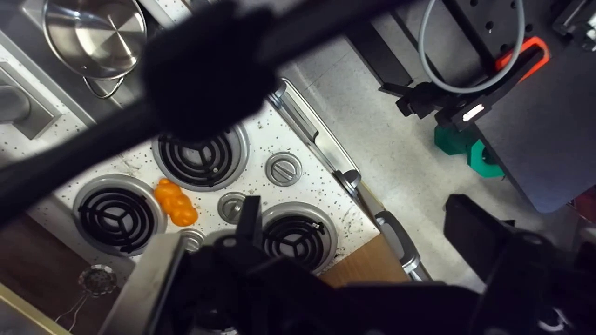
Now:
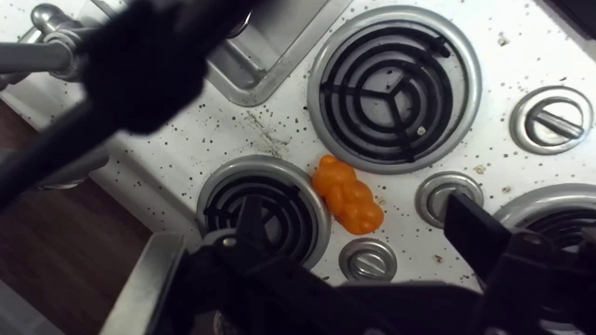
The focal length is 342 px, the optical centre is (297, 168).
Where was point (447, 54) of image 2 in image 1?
[228, 131]
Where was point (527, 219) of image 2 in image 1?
[274, 219]
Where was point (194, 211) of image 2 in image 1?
[71, 208]
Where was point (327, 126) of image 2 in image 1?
[162, 161]
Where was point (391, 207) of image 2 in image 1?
[203, 210]
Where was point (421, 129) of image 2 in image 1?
[215, 169]
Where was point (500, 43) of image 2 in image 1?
[258, 127]
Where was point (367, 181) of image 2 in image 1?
[189, 194]
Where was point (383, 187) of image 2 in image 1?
[199, 198]
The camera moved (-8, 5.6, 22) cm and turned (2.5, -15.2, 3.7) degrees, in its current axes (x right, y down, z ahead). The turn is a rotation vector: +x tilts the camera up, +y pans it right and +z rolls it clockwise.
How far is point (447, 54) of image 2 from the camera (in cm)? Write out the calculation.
In image 1: (228, 131)
Lens distortion: small
Without the rotation = (228, 131) rotated by (-2.5, 15.2, -3.7) degrees = (318, 148)
Disparity in x = 318 - 447 = -129 px
Pixels from centre = 318 - 297 = 21 px
Depth = (focal length × move right - pixels from centre × move ahead) / disparity = (342 × (-8) - 21 × 22) / (-129) = (-2736 - 462) / (-129) = -3198 / (-129) = 24.8 cm
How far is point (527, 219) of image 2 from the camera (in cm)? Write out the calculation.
In image 1: (274, 219)
Lens distortion: small
Without the rotation = (274, 219) rotated by (-2.5, 15.2, -3.7) degrees = (370, 234)
Disparity in x = 370 - 527 = -157 px
Pixels from centre = 370 - 297 = 73 px
Depth = (focal length × move right - pixels from centre × move ahead) / disparity = (342 × (-8) - 73 × 22) / (-157) = (-2736 - 1606) / (-157) = -4342 / (-157) = 27.7 cm
